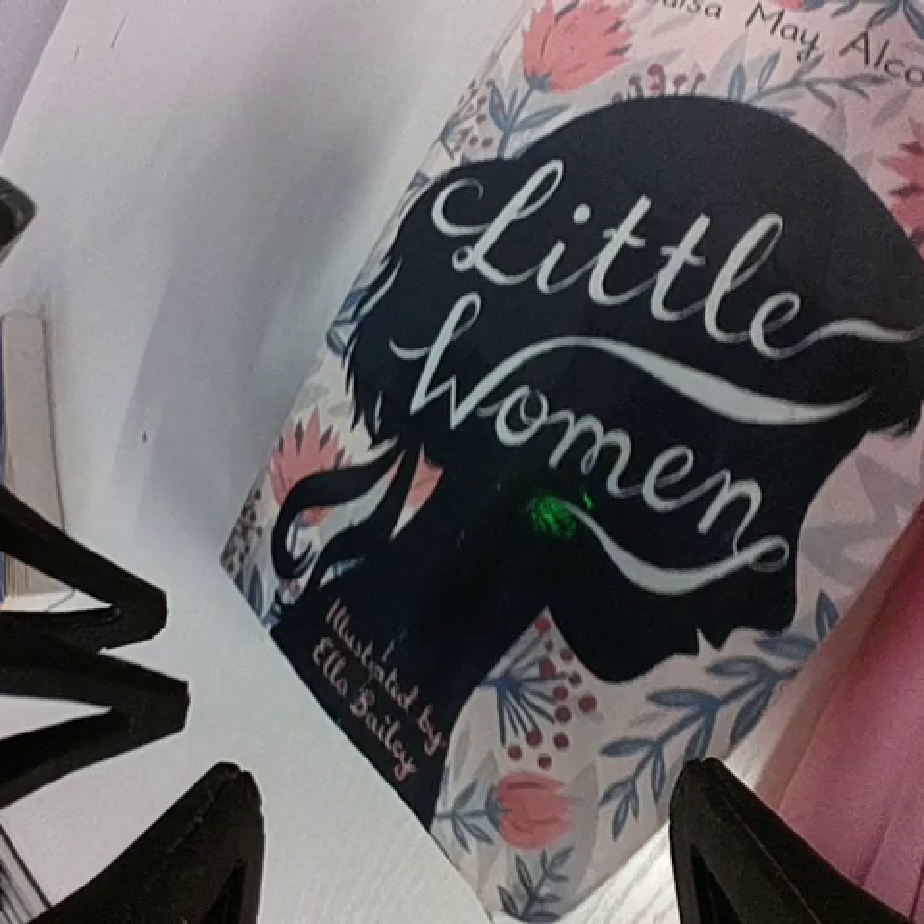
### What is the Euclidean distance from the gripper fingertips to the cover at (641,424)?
6.8 centimetres

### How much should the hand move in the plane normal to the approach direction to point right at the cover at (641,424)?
2.8 centimetres to the right, then 4.3 centimetres up

